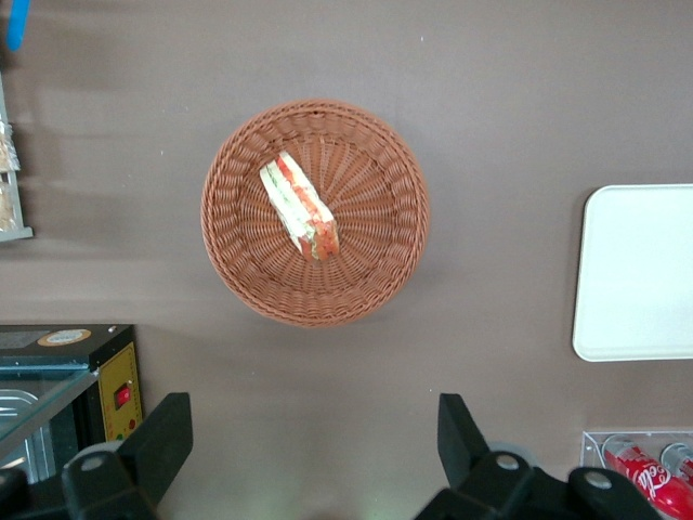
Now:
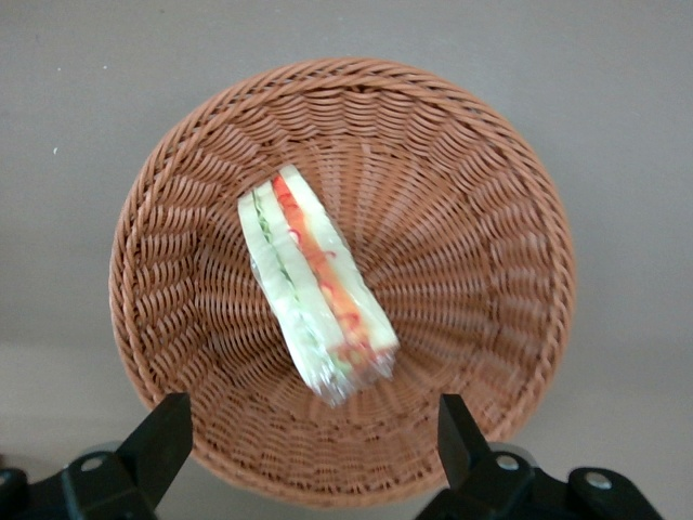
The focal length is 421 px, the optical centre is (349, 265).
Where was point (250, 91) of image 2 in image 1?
[264, 117]
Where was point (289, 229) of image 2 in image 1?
[286, 180]
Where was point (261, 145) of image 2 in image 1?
[269, 142]
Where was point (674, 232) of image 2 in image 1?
[490, 175]
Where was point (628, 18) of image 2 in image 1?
[450, 67]
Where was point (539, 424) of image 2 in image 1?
[431, 287]
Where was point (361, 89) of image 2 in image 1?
[315, 113]
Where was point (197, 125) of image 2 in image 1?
[240, 134]
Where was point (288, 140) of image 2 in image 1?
[282, 139]
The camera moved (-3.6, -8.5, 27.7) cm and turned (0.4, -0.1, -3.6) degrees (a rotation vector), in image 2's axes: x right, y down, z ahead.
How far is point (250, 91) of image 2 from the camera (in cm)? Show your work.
In image 1: (264, 117)
Lens distortion: small
With the camera's turn undone = (264, 117) rotated by (-0.4, 0.1, 3.6) degrees = (274, 115)
Disparity in x = 274 - 250 = 24 px
Pixels from centre = 274 - 349 = -75 px
Depth = (focal length * move right - pixels from centre * move ahead) / disparity = (421 * (-3.6) - (-75) * 27.7) / 24 = (-1515.6 - (-2077.5)) / 24 = 561.9 / 24 = 23.4 cm
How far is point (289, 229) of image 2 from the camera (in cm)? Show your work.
In image 1: (286, 180)
Lens distortion: small
With the camera's turn undone = (286, 180) rotated by (-0.4, 0.1, 3.6) degrees = (292, 179)
Disparity in y = 179 - 229 = -50 px
Pixels from centre = 179 - 265 = -86 px
Depth = (focal length * move down - pixels from centre * move ahead) / disparity = (421 * (-8.5) - (-86) * 27.7) / (-50) = (-3578.5 - (-2382.2)) / (-50) = -1196.3 / (-50) = 23.9 cm
